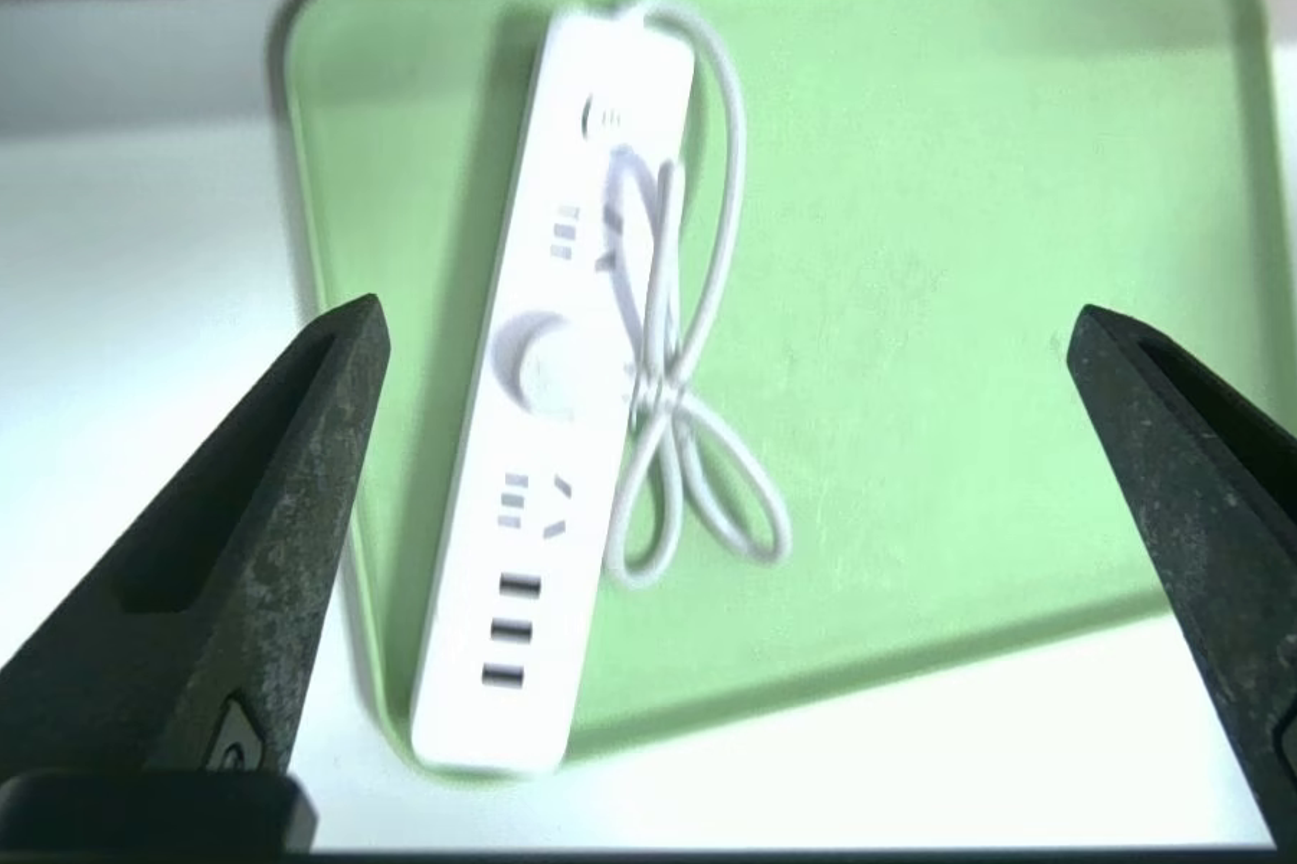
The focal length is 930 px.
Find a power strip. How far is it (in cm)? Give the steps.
Pixel: (613, 81)
Edges: (481, 769), (622, 19)
Size in pixels = √((622 − 481)² + (769 − 19)²) = 763 px
True size ≈ 23.7 cm
Distance = focal length × true size / size in pixels = 930 × 23.7 / 763 = 28.9 cm
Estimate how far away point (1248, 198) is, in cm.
39.2
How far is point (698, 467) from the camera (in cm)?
31.8
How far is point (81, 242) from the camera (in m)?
0.285
